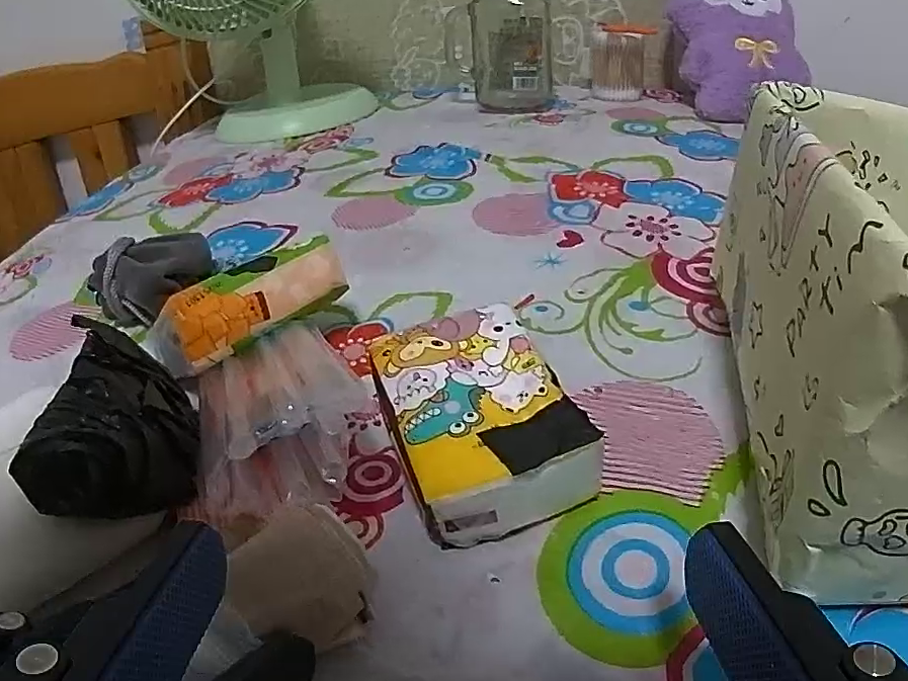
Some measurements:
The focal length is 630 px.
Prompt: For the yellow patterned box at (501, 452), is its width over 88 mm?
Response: no

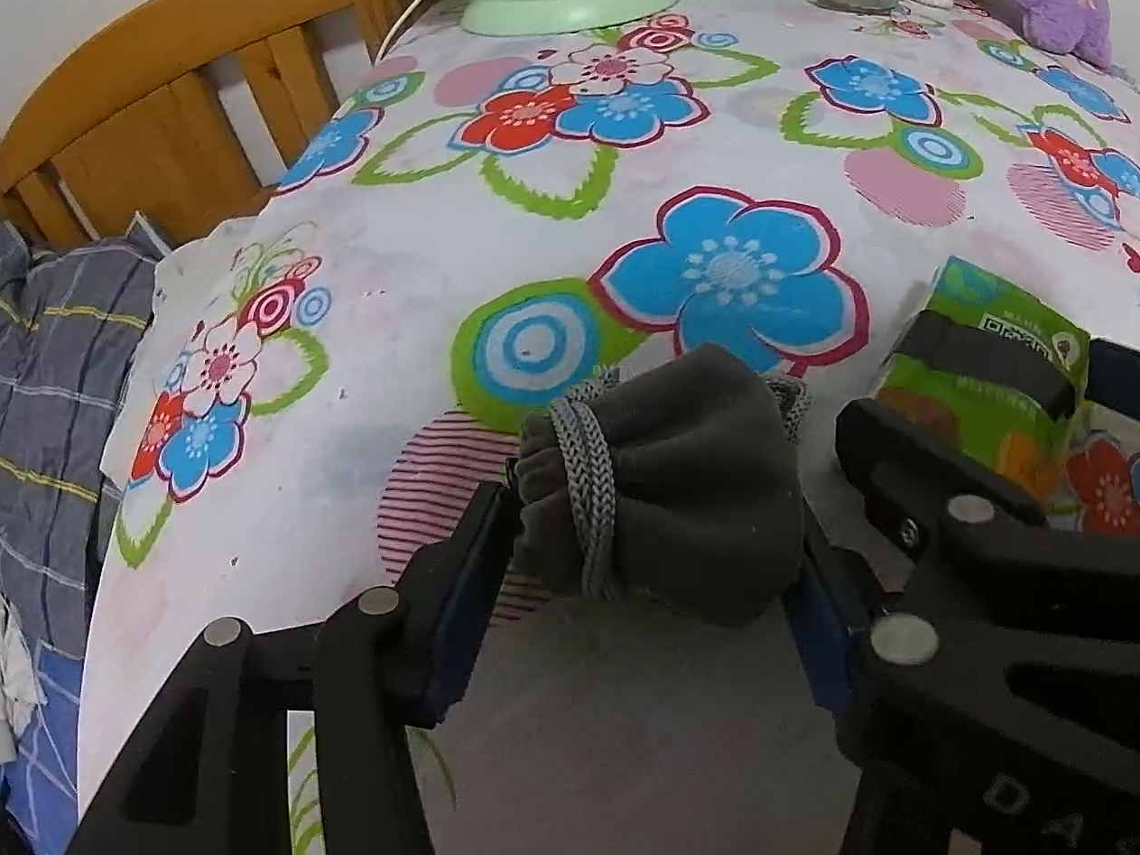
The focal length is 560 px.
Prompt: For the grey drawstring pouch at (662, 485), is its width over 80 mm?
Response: no

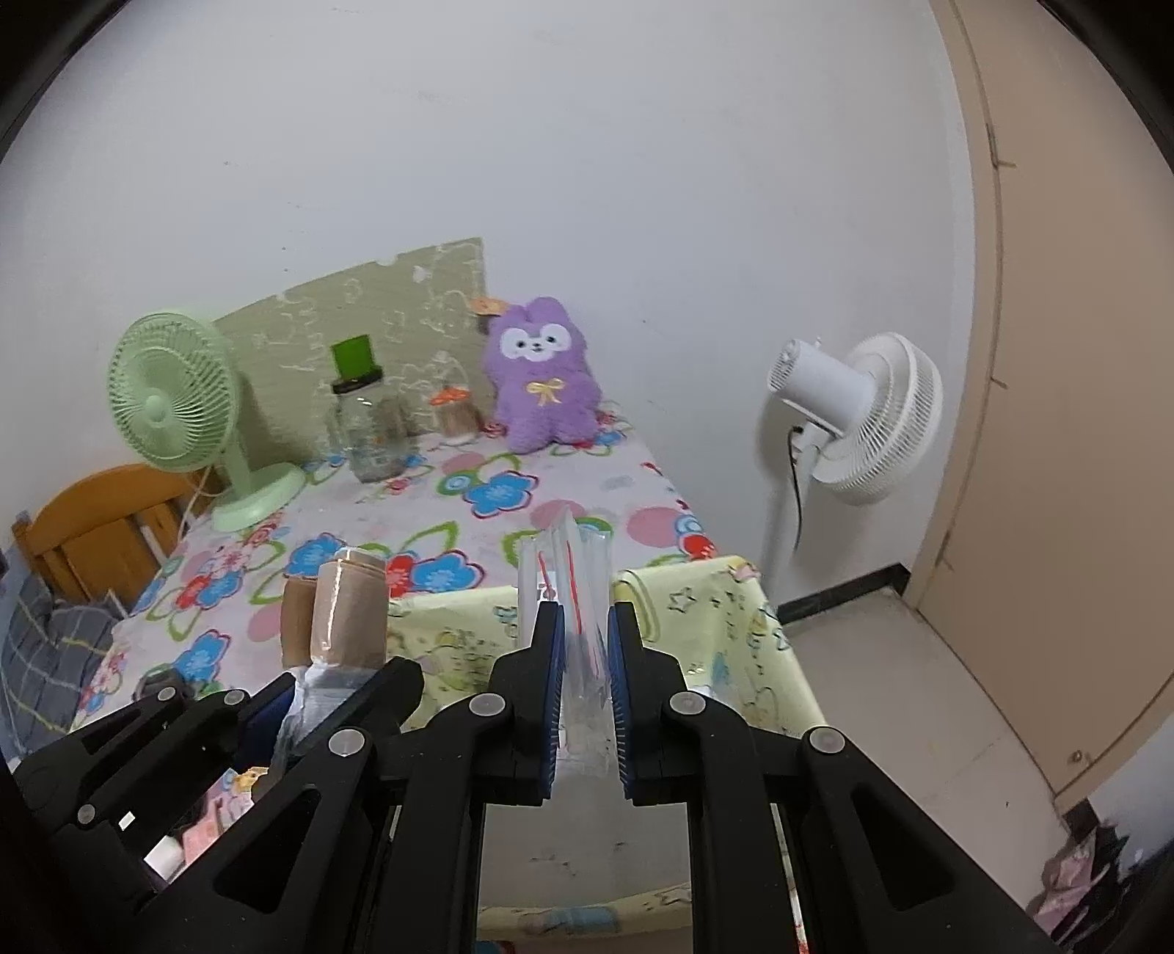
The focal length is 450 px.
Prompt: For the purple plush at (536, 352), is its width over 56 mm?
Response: yes

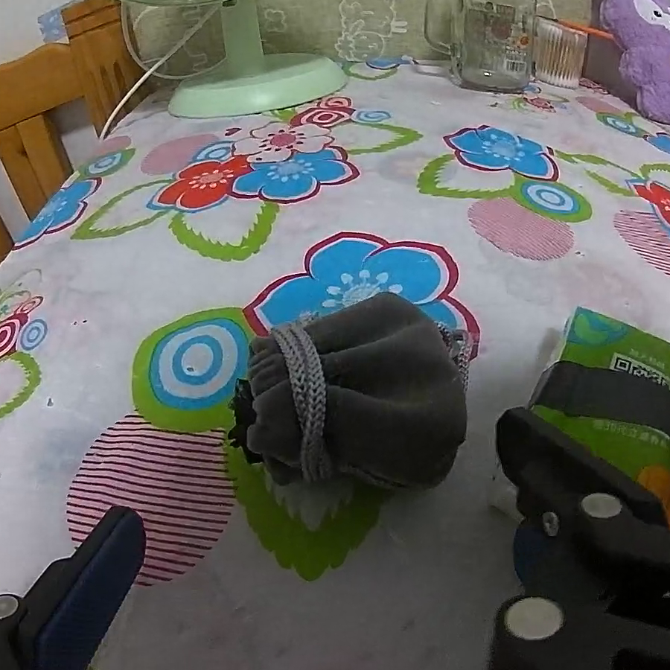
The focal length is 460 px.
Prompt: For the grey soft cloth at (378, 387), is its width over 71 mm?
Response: no

